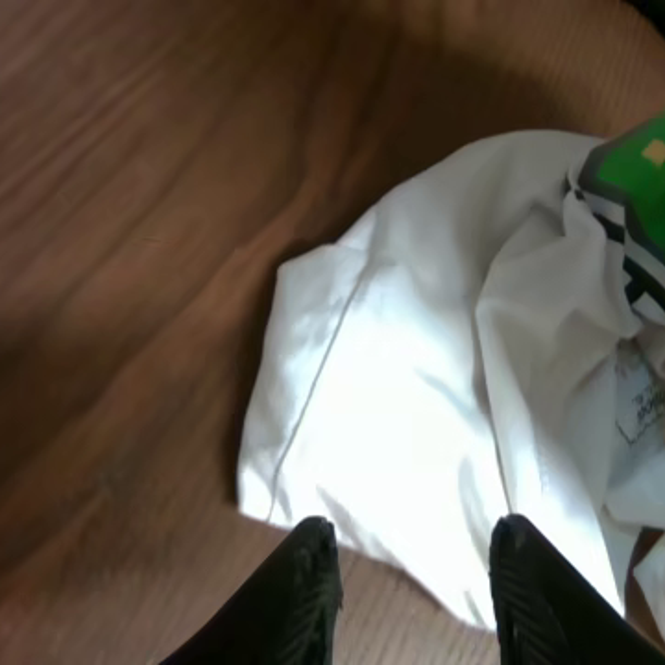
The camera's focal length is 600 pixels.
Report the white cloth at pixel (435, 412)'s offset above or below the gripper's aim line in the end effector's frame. 42 millimeters down
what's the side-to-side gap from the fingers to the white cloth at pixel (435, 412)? 7 millimeters right
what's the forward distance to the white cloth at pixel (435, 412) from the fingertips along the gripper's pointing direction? 101 millimeters
